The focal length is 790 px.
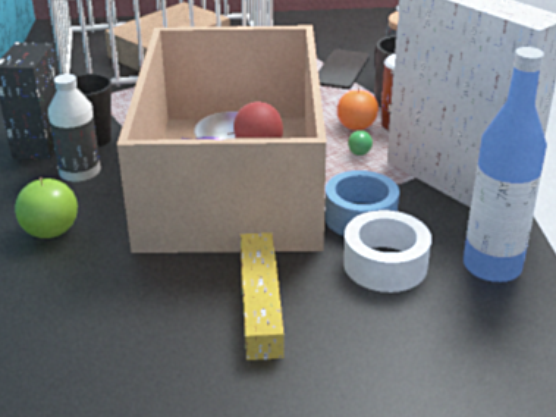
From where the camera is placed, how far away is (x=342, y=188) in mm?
1148

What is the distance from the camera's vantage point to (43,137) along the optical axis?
1256 millimetres

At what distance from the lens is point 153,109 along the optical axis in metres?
1.208

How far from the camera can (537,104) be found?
1032 mm

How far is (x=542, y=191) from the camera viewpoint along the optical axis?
106.19 inches

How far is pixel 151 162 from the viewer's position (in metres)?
0.996

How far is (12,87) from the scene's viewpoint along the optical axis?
120.8cm

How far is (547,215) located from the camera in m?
2.586

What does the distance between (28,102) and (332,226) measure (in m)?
0.513

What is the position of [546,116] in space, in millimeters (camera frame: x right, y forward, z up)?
(359, 1062, 123)

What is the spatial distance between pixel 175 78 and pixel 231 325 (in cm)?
53.0

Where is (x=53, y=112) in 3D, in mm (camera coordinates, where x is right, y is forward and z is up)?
(-334, 1168, 143)

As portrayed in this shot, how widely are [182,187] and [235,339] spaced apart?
209 millimetres

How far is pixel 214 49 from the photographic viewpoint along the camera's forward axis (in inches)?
51.32

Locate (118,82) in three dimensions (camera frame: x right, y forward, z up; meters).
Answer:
(-0.304, 1.490, 0.238)

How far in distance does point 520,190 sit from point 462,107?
0.635 feet
